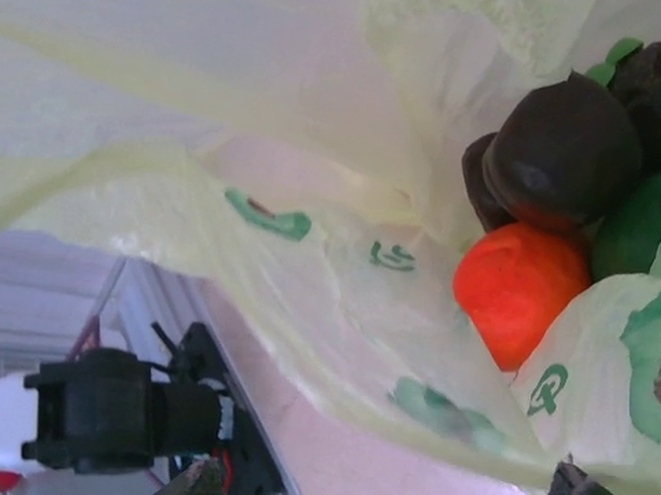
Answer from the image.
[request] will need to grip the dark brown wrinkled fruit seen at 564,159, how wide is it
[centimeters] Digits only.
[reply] 6.1
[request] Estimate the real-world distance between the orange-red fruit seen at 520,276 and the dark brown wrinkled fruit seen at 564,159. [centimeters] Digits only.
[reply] 5.5
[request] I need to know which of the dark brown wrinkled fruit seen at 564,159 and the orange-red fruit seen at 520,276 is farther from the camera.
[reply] orange-red fruit
